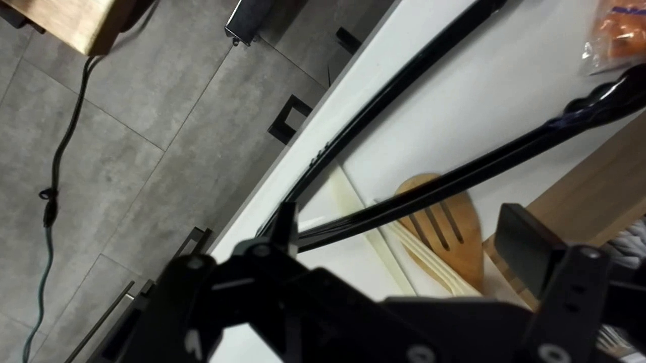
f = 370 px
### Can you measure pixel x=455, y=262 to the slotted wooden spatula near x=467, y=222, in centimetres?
3.2

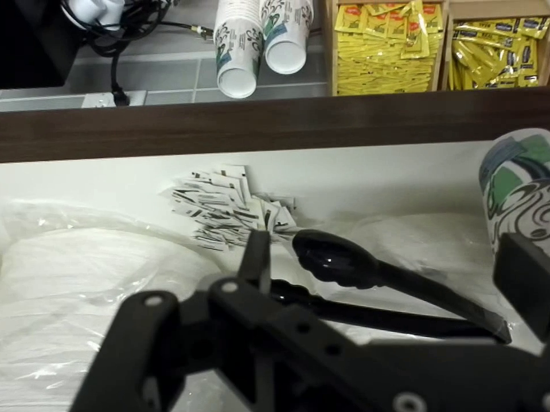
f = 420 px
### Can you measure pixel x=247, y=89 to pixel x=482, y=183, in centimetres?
42.9

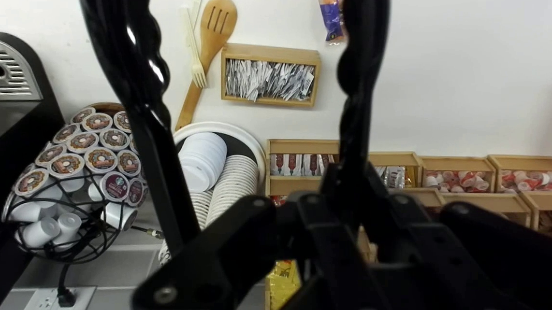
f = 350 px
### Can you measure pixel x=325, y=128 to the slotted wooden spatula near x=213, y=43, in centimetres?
29.1

